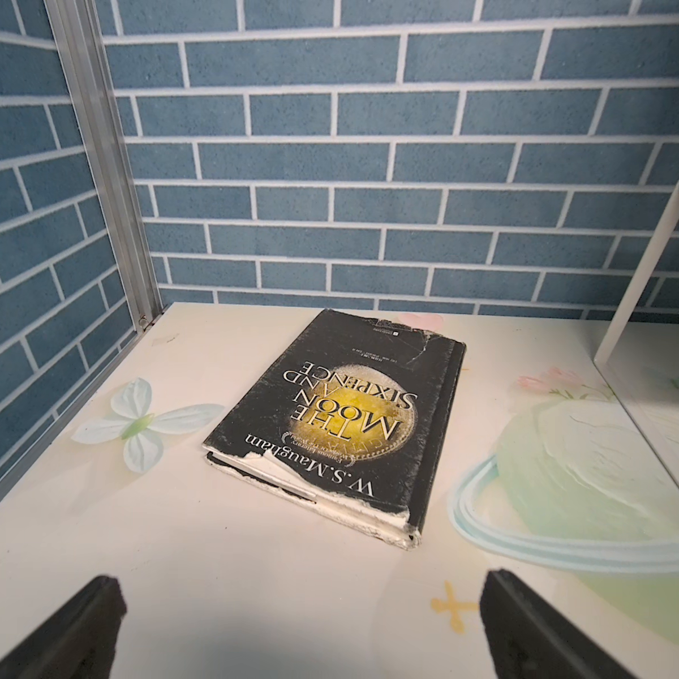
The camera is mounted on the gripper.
Input: Find the left/right offset of the black paperback @ (335,423) relative to the tips of the gripper.
Output: Taken left-right from the claw, the black paperback @ (335,423) is located 0.026 m right.
Input: Forward distance along the gripper's pointing direction, fingertips to the black paperback @ (335,423)?
Output: For the fingertips to be even with the black paperback @ (335,423), the arm must advance 0.174 m.
